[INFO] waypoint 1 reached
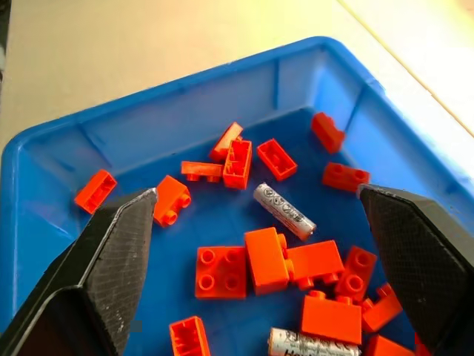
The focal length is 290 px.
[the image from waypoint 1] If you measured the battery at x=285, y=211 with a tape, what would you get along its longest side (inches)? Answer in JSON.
{"value_in": 1.8}

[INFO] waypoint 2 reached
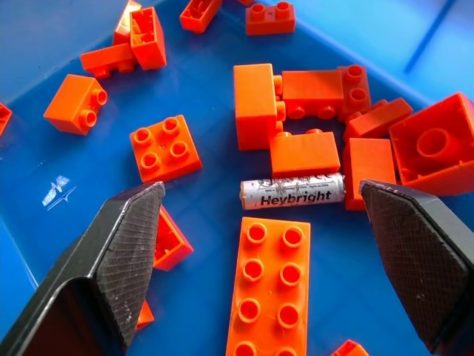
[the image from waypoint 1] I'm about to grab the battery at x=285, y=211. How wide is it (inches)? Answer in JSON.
{"value_in": 0.5}

